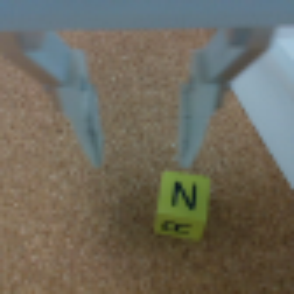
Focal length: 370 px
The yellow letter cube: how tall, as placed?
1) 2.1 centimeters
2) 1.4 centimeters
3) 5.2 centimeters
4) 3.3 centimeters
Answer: 4) 3.3 centimeters
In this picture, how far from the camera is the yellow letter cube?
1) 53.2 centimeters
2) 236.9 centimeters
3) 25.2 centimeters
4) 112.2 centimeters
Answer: 3) 25.2 centimeters
